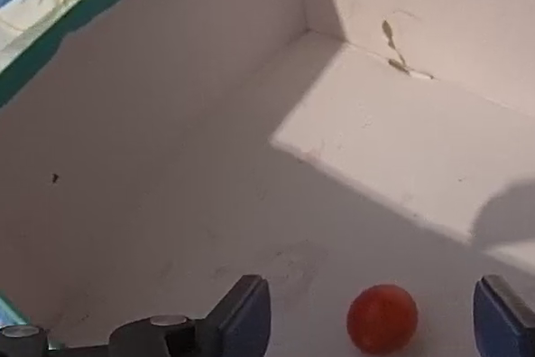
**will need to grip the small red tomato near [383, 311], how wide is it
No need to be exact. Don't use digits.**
Twenty-five millimetres

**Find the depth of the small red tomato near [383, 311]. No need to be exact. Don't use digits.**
Two hundred thirty-four millimetres

